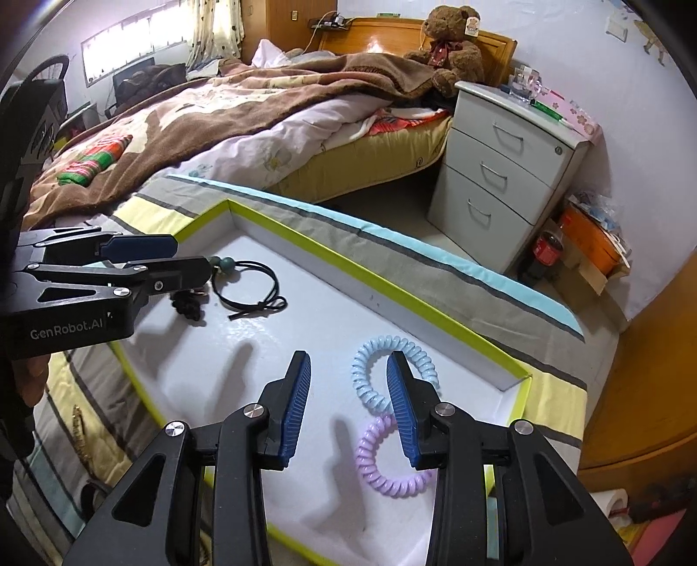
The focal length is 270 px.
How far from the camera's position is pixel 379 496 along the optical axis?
0.393ft

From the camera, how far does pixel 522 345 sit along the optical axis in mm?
178

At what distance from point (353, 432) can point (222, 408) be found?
0.08 meters

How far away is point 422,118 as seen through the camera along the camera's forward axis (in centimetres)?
71.4

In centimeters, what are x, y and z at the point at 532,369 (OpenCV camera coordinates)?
(14.5, 6.0, 16.6)

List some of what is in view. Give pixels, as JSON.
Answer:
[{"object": "blue coil hair tie", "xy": [370, 379]}]

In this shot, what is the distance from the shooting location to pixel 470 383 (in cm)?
16.2

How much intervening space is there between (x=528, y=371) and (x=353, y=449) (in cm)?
11.6

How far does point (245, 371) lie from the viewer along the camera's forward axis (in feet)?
0.53

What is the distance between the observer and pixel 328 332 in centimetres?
18.1

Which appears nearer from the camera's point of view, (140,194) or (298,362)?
(298,362)

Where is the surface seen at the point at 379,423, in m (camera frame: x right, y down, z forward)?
(0.019, 0.075, 0.140)

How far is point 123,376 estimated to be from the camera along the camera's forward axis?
0.15 metres

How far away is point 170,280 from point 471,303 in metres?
0.21

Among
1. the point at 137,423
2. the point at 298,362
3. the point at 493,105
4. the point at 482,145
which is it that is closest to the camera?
the point at 298,362

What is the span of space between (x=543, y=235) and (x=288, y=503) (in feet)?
3.20

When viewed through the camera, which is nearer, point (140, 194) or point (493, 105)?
point (140, 194)

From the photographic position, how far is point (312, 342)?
0.577 ft
